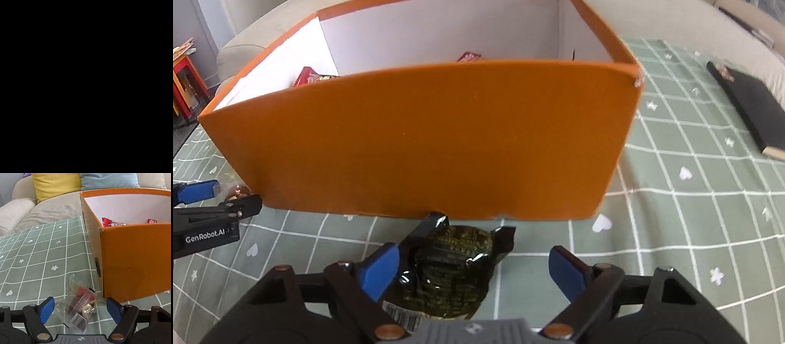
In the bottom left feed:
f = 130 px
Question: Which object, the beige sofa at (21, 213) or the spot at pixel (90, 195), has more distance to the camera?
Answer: the beige sofa at (21, 213)

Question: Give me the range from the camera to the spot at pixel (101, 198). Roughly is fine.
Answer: 268 millimetres

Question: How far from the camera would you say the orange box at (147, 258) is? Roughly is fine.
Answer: 115 millimetres

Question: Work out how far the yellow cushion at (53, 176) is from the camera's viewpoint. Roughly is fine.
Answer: 807 millimetres

